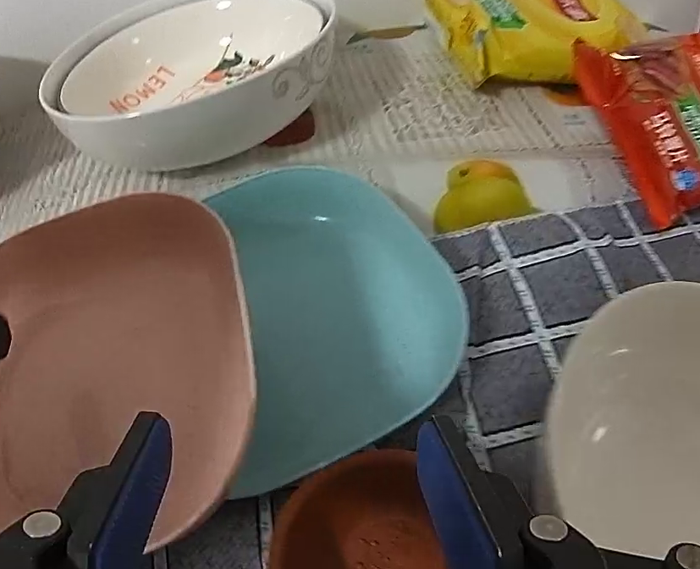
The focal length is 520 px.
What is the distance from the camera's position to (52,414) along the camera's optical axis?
167 mm

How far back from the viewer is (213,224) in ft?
0.575

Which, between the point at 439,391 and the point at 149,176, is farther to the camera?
the point at 149,176

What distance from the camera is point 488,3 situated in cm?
30.8

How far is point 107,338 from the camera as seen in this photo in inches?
7.12

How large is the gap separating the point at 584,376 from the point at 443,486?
75 mm

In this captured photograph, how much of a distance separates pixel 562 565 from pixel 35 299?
0.210 metres

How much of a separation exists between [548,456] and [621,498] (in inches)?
2.27

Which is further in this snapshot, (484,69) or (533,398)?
(484,69)

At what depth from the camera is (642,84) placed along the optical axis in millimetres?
242

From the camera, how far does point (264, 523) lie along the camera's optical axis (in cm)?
17.5

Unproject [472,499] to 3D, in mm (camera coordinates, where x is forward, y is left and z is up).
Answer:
(83, -22, -37)

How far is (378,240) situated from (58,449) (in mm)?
158

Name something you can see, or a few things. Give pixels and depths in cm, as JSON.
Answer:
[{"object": "teal plate", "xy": [350, 309], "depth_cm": 22.9}, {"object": "checked cloth", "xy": [663, 257], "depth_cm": 23.6}, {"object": "white bowl", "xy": [696, 444], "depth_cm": 15.8}]

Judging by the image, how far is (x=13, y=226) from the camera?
0.291 meters

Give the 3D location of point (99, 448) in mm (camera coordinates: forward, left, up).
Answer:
(158, 85, -57)

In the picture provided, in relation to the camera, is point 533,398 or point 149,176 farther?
point 149,176

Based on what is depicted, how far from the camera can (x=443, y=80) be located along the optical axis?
1.144 ft
